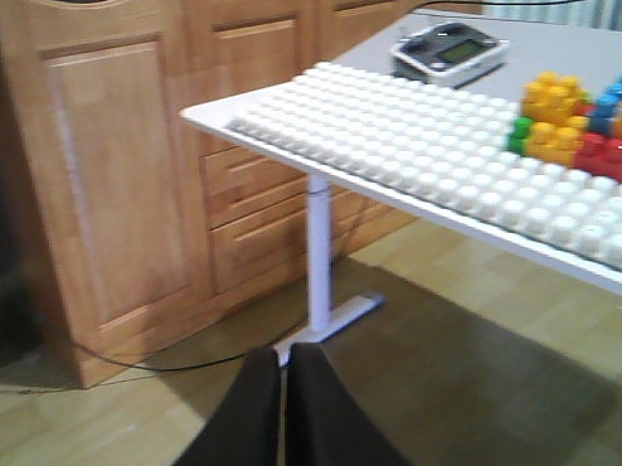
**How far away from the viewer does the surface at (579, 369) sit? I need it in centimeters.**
157

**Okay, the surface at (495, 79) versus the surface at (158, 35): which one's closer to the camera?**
surface at (495, 79)

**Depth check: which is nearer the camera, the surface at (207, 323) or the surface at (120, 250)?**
surface at (120, 250)

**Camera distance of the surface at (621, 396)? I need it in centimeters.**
149

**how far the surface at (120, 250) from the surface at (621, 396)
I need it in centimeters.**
120

